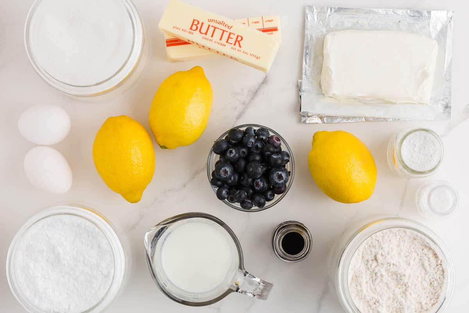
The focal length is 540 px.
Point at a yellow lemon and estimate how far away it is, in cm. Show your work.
Position in the image: (124, 157)
Edge pixels: (115, 116), (134, 202)
Size in the image = √((134 - 115)² + (202 - 116)²) = 88 px
Real size ≈ 8.7 cm
Depth = focal length · real size / size in the image = 540 · 8.7 / 88 = 53.4 cm
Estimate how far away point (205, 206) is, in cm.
58.8
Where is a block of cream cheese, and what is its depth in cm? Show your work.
Position in the image: (379, 65)
Edge pixels: (323, 63), (434, 68)
Size in the image = √((434 - 323)² + (68 - 63)²) = 111 px
Real size ≈ 11.9 cm
Depth = focal length · real size / size in the image = 540 · 11.9 / 111 = 57.9 cm
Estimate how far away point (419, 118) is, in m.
0.593
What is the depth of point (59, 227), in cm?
53.8
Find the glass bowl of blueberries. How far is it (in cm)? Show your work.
Position in the image: (251, 168)
Edge pixels: (211, 147), (289, 188)
Size in the image = √((289 - 211)² + (188 - 147)²) = 88 px
Real size ≈ 8.6 cm
Depth = focal length · real size / size in the image = 540 · 8.6 / 88 = 52.8 cm
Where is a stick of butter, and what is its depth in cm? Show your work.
Position in the image: (197, 52)
Edge pixels: (166, 53), (279, 22)
Size in the image = √((279 - 166)² + (53 - 22)²) = 117 px
Real size ≈ 12.4 cm
Depth = focal length · real size / size in the image = 540 · 12.4 / 117 = 57.2 cm
